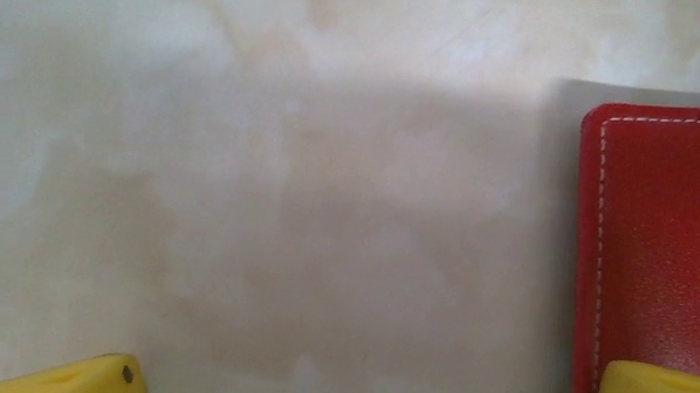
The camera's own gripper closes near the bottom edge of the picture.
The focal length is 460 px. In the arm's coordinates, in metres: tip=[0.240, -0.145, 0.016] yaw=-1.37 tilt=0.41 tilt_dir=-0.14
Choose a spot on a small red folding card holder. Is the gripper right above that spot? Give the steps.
Small red folding card holder: at (664, 171)
Where the gripper would land: (366, 368)
Gap right in the image: about 0.063 m
Gap up in the image: about 0.043 m
Image right, in the arm's axes = (cos(yaw), sin(yaw)) = (cos(-1.37), sin(-1.37)) = (0.199, -0.980)
Image up, in the arm's axes = (-sin(yaw), cos(yaw)) = (0.980, 0.199)
Move = gap right * image right + gap up * image up = 0.063 * (0.199, -0.980) + 0.043 * (0.980, 0.199) = (0.055, -0.053) m
New position = tip + move = (0.240, -0.145) + (0.055, -0.053) = (0.295, -0.198) m
Distance to move = sqrt(0.055^2 + (-0.053)^2) = 0.076 m
Lined up (within 0.02 m)? 0.076 >= 0.02, so no
